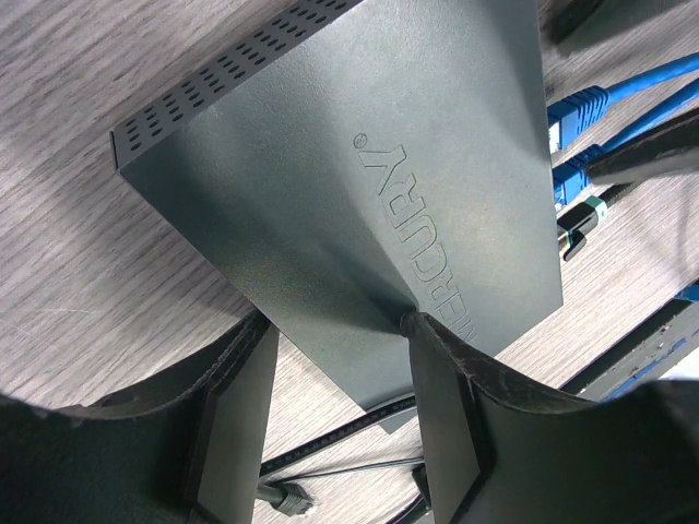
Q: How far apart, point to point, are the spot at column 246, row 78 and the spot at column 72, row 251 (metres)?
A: 0.07 m
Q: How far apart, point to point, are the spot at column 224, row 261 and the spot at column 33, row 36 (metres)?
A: 0.06 m
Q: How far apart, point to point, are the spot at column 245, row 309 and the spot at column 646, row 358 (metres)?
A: 0.39 m
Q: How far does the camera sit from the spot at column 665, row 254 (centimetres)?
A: 28 cm
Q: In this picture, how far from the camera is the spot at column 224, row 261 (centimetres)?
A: 10 cm
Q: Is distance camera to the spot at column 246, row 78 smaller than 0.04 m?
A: Nope
